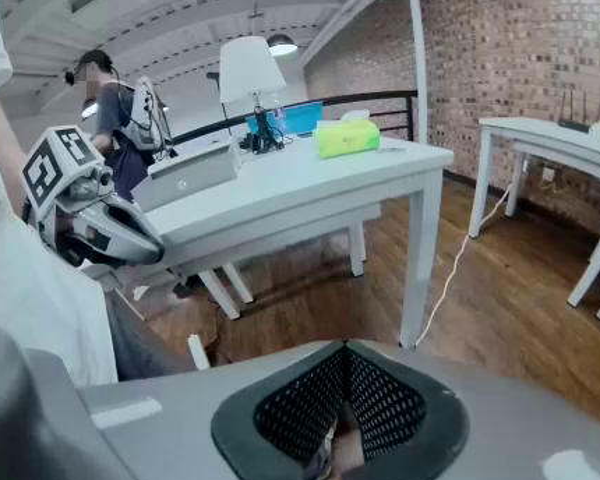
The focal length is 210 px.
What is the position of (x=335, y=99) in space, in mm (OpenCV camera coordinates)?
(314, -1442, 1914)

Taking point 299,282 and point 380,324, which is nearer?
point 380,324

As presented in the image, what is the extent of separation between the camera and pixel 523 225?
1.043 m

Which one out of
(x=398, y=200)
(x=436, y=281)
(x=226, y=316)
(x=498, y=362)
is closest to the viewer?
(x=498, y=362)

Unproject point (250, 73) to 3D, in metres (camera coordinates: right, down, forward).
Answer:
(-0.166, -0.488, 0.538)

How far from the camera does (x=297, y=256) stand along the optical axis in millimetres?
1460

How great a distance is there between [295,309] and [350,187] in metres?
0.889

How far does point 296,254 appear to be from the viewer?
148.1 centimetres

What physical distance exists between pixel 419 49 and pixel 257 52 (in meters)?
2.147

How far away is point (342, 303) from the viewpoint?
104.3cm

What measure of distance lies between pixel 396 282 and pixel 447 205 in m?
1.019

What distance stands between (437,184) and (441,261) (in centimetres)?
89.9

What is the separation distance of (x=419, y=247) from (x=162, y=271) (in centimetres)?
57.0

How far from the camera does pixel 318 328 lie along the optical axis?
0.961m

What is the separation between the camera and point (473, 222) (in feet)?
3.592

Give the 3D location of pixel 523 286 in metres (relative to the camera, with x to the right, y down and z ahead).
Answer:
(1.163, 0.258, 0.720)

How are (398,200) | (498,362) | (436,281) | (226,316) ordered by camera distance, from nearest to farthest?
1. (498,362)
2. (436,281)
3. (226,316)
4. (398,200)

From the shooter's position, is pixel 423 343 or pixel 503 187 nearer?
pixel 423 343

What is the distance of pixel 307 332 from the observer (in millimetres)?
958

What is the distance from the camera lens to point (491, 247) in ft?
3.302

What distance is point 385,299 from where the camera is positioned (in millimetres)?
983

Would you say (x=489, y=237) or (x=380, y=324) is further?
(x=489, y=237)

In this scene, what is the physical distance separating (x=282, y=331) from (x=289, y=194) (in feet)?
2.794
